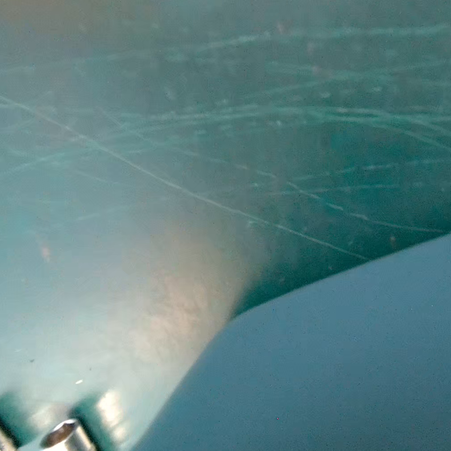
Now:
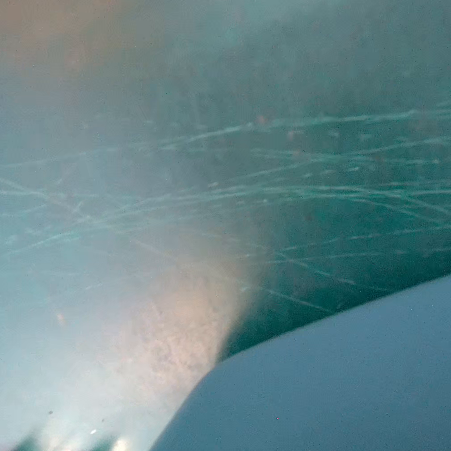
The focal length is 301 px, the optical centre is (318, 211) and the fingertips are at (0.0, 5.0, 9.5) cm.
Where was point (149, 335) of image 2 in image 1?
[144, 274]
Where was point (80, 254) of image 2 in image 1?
[72, 179]
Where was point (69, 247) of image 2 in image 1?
[58, 171]
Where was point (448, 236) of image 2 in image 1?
out of view
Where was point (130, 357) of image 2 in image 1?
[122, 299]
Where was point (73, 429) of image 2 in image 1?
[57, 379]
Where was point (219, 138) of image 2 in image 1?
[232, 48]
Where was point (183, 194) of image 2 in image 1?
[189, 112]
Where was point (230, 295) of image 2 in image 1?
[235, 230]
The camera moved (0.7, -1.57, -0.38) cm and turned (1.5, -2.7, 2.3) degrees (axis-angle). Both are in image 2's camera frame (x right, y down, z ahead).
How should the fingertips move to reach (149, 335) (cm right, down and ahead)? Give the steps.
Match in image 1: (144, 274)
Lens distortion: small
With the camera's turn undone = (144, 274) rotated by (-1.5, 2.7, -2.3) degrees = (164, 287)
Disparity in y = 287 - 335 = -48 px
Pixels from centre = 287 - 211 = 76 px
Depth = (focal length · move down - pixels from centre · move ahead) / disparity = (301 · (-1.57) - 76 · (-0.38)) / (-48) = (-472.57 - (-28.88)) / (-48) = -443.69 / (-48) = 9.2 cm
Right of the camera ≈ -5.2 cm
Down from the camera ≈ 3.6 cm
Offset = (right, down, depth) - fingertips = (-5.2, 3.6, 9.2) - (0.0, 5.0, 9.5) = (-5.2, -1.4, -0.3) cm
Between the fingers? no
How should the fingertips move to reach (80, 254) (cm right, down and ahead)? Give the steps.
Match in image 1: (72, 179)
Lens distortion: small, but non-square pixels can throw off triangulation
Depth ≈ 9.2 cm
Right of the camera = (x - centre x) · depth / focal length = (80 - 318) · 9.2 / 301 = -7.3 cm
Down from the camera = (y - centre y) · depth / focal length = (254 - 211) · 9.2 / 301 = 1.3 cm
Offset = (right, down, depth) - fingertips = (-7.3, 1.3, 9.2) - (0.0, 5.0, 9.5) = (-7.3, -3.7, -0.3) cm
Between the fingers? no
